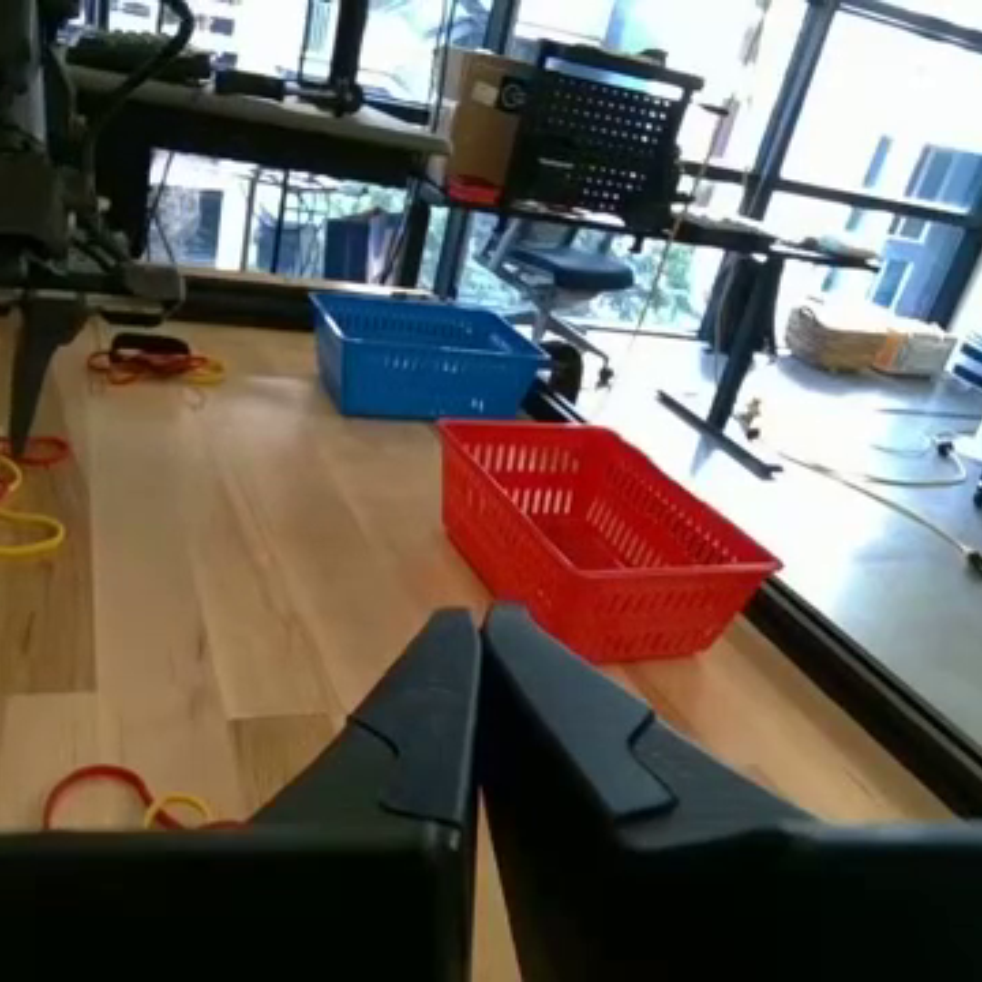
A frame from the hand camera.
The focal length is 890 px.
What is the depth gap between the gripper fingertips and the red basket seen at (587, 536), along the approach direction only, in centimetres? 36.5 centimetres.
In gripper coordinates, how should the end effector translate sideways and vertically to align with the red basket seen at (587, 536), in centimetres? 9.3 centimetres to the right; 14.2 centimetres down.
